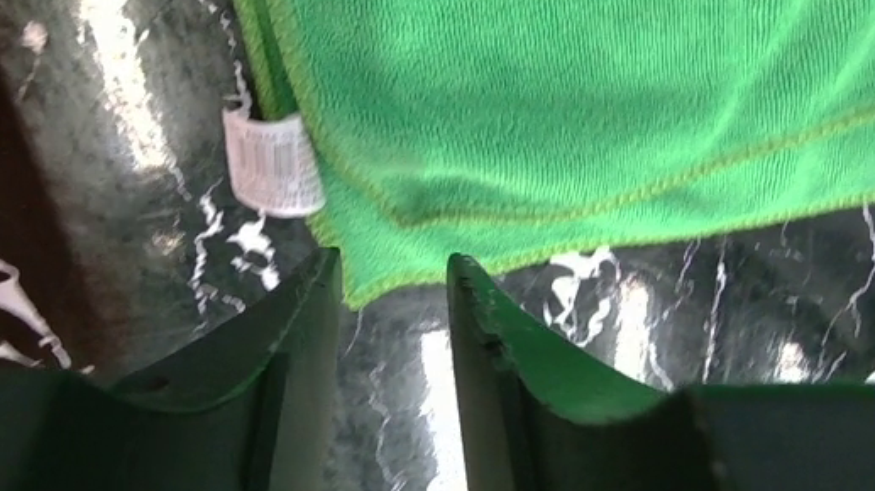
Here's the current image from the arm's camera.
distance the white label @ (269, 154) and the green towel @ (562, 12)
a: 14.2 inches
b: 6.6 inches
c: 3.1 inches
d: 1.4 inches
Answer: c
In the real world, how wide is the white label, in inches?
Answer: 0.8 inches
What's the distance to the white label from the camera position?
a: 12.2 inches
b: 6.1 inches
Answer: b
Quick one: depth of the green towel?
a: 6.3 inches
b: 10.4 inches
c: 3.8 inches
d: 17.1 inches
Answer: a
